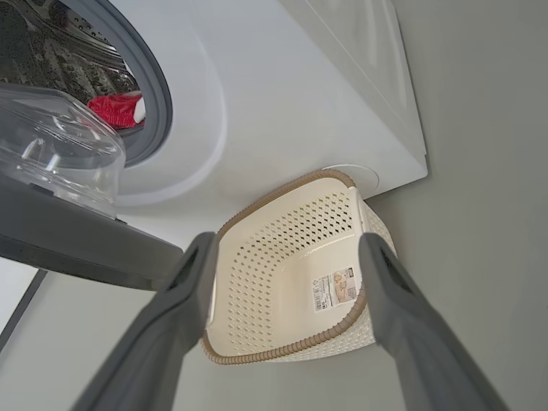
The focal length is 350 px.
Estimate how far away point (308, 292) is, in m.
0.625
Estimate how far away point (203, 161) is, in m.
0.537
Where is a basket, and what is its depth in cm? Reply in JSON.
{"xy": [288, 315], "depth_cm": 64.0}
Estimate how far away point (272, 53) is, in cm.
35.5
